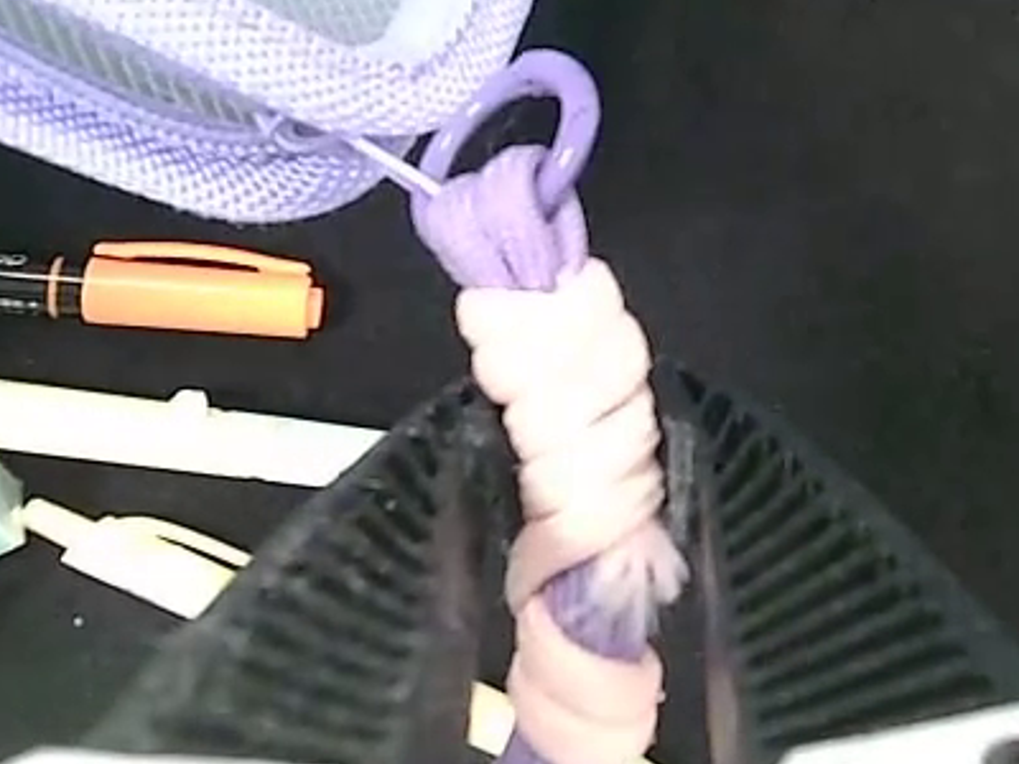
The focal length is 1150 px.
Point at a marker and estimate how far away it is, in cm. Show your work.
Pixel: (189, 289)
Endpoints: (94, 321), (99, 245)
Size in pixels = sqrt((99 - 94)^2 + (321 - 245)^2) = 76 px
True size ≈ 1.4 cm
Depth = focal length * true size / size in pixels = 1150 * 1.4 / 76 = 21.2 cm
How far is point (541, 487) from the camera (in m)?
0.12
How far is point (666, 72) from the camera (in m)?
0.24
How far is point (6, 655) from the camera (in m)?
0.22
